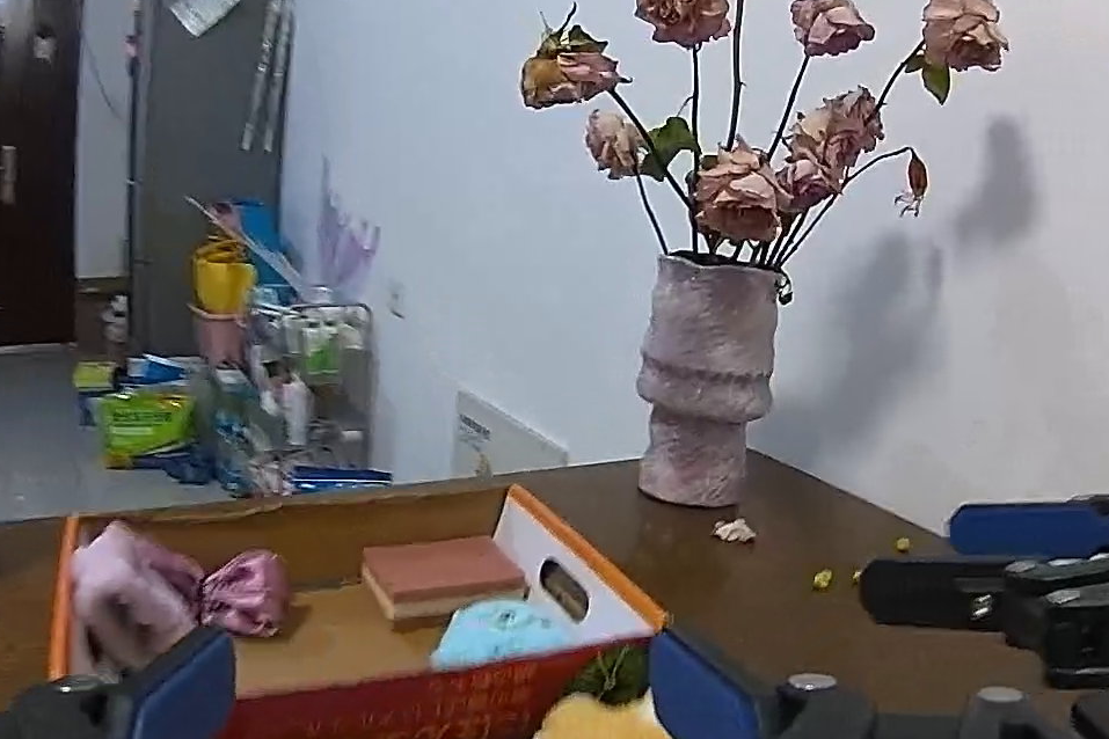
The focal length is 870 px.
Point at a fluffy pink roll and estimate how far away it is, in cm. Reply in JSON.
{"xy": [115, 579], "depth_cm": 45.1}
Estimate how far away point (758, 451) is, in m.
1.051
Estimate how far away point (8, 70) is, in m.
3.958
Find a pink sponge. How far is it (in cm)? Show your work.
Pixel: (445, 573)
Edge pixels: (369, 589), (522, 574)
Size in the image = sqrt((522 - 369)^2 + (589 - 574)^2) = 154 px
Physical size: about 10.7 cm
Depth = focal length * physical size / size in the image = 870 * 10.7 / 154 = 60.4 cm
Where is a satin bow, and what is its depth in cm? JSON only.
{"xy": [248, 591], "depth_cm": 54.9}
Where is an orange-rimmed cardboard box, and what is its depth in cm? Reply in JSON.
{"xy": [381, 727], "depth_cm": 41.2}
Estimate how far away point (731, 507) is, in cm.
84.1
